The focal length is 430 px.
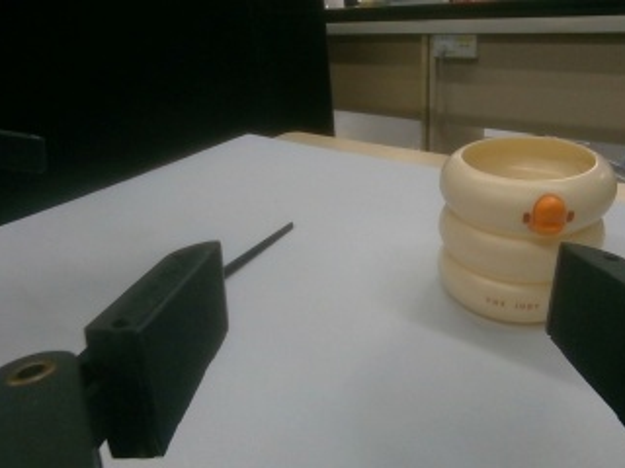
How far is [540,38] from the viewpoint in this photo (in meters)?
1.311

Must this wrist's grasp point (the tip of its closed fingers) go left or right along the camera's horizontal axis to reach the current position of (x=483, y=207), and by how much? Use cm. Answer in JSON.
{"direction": "right", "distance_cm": 8.1}

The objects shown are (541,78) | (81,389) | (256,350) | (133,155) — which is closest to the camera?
(81,389)

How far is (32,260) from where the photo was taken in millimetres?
424

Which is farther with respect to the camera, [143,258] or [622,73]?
[622,73]

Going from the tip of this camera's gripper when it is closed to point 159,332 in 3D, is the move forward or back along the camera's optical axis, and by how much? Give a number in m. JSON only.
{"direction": "back", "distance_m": 0.037}

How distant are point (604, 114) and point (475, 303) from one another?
140.4cm

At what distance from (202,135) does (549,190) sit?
47.54 inches

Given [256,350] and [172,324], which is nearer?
[172,324]

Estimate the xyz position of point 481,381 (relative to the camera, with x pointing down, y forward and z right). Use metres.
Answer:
(0.085, 0.236, 0.098)

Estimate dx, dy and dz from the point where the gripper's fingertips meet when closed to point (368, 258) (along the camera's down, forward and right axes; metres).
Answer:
(0.012, 0.247, 0.030)

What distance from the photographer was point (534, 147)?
291 millimetres

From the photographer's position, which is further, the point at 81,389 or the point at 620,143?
the point at 620,143

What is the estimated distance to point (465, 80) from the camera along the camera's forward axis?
1541 mm

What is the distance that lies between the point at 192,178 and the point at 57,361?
0.521m

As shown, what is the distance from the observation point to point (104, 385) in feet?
0.232

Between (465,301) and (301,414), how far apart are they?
13.0 cm

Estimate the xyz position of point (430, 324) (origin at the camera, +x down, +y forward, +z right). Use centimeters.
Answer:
(6.2, 28.1, 8.0)

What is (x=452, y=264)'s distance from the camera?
0.930 ft

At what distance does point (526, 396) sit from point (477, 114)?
1.541 m

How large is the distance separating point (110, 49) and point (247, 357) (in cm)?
99.5

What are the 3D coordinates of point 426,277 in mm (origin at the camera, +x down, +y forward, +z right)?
(34, 325, 90)

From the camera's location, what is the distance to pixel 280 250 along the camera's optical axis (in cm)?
38.8

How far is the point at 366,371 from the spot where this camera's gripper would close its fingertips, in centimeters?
16.1

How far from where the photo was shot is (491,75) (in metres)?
1.469

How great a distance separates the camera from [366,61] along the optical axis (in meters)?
1.783

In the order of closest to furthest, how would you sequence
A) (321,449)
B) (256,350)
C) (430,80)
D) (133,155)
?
(321,449) → (256,350) → (133,155) → (430,80)
